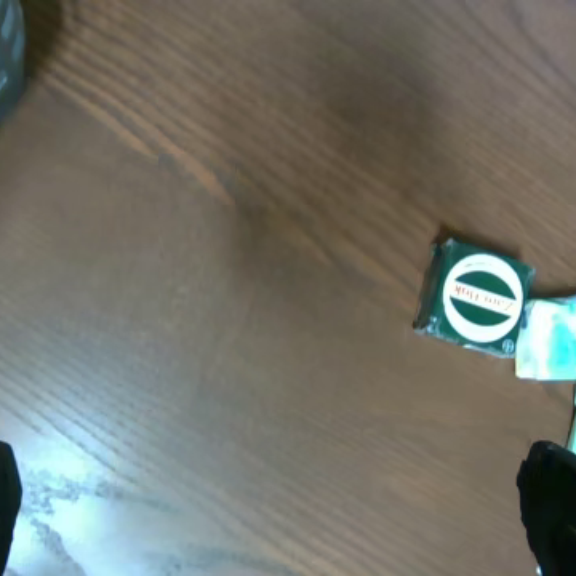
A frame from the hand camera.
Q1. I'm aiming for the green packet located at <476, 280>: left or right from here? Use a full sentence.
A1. The side of the gripper that the green packet located at <476, 280> is on is the right.

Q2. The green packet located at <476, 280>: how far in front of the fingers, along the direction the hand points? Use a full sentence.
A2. The approach-axis offset between the TCP and the green packet located at <476, 280> is 23.0 centimetres.

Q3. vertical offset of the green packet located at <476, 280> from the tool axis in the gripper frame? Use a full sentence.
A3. For the arm to point straight at the green packet located at <476, 280>, its up/down shift in the tool frame is 6.9 centimetres down.

